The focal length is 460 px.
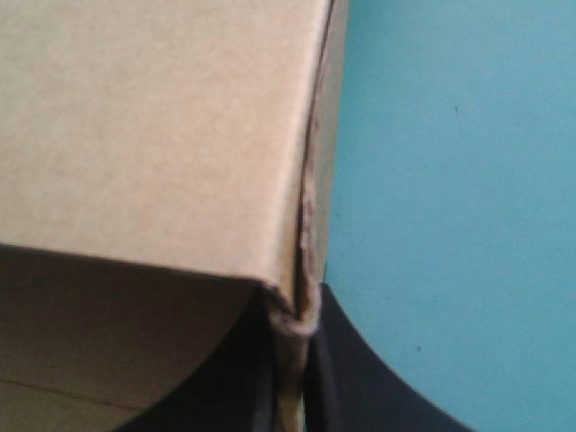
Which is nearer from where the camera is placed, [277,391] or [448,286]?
[277,391]

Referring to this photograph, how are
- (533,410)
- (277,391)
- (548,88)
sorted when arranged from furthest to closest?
(548,88) → (533,410) → (277,391)

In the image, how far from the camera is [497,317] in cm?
25.5

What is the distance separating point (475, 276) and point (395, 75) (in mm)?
156

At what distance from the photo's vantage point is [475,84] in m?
0.327

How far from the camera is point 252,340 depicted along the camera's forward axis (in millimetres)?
90

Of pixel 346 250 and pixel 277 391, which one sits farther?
pixel 346 250

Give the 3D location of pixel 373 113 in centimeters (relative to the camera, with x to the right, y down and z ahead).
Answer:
(6.0, -7.2, 32.2)

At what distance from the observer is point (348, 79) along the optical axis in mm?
336

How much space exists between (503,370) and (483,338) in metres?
0.018

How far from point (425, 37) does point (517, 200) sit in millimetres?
147

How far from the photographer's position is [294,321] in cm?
8.6

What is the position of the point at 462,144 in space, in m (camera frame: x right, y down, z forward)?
(0.115, -0.047, 0.306)

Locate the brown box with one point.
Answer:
[149,114]

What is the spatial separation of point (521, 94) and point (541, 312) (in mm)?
153

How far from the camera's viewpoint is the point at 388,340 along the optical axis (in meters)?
0.253

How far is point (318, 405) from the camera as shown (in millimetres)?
81

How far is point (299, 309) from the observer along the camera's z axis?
8.8cm
